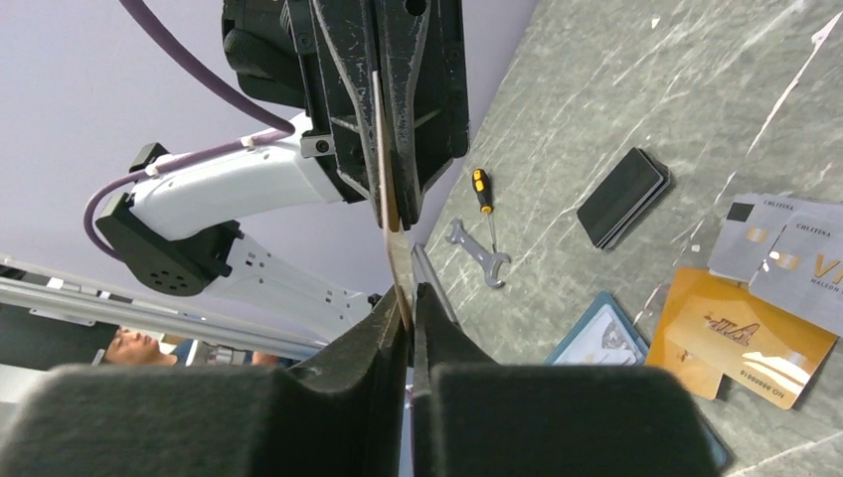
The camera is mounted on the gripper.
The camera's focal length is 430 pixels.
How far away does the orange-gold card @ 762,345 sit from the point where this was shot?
10.2 inches.

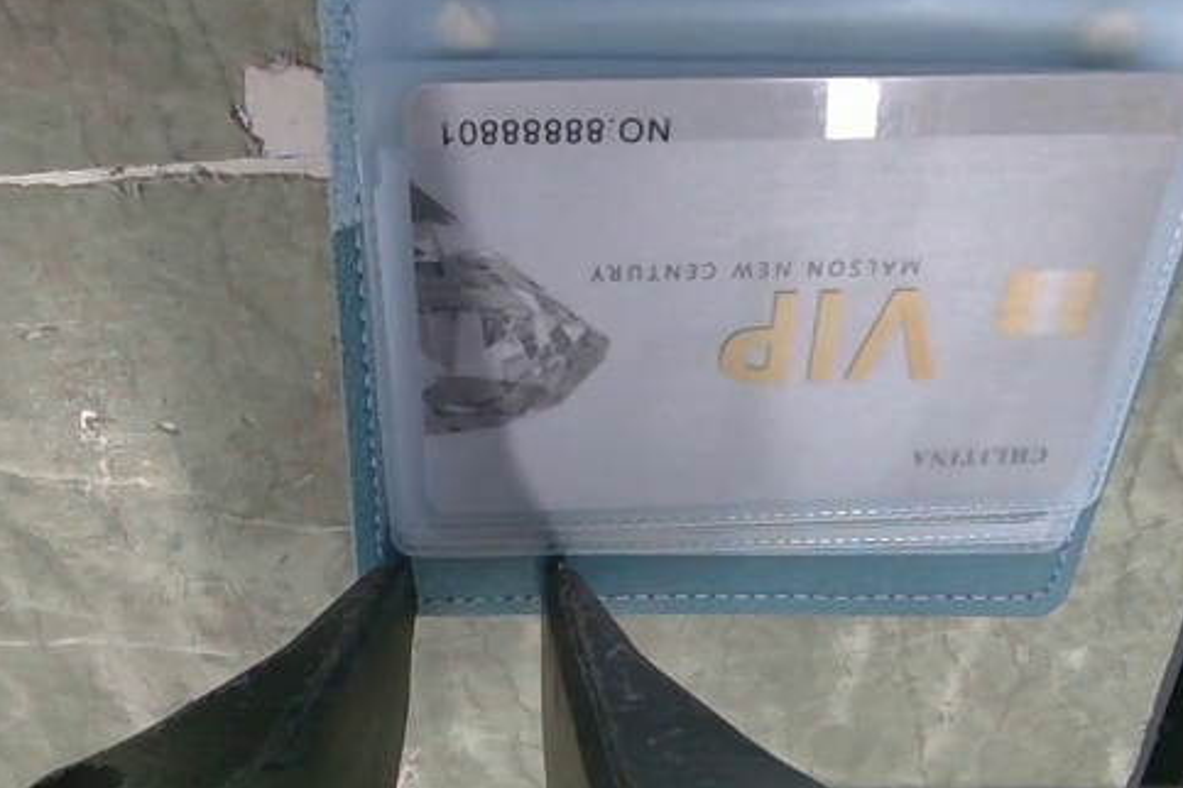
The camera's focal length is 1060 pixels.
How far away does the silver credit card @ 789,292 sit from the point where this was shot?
4.8 inches.

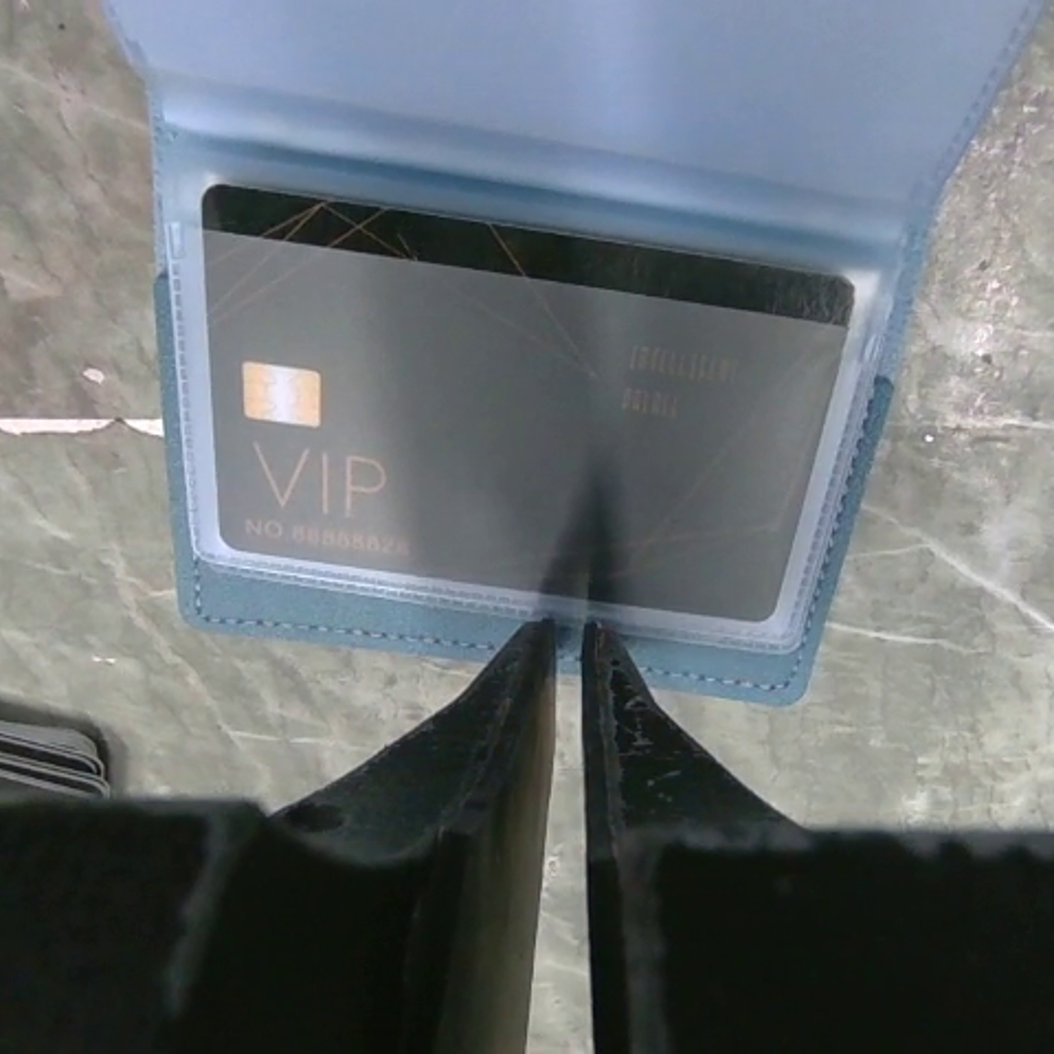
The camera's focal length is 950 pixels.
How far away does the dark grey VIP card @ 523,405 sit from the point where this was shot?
5.2 inches.

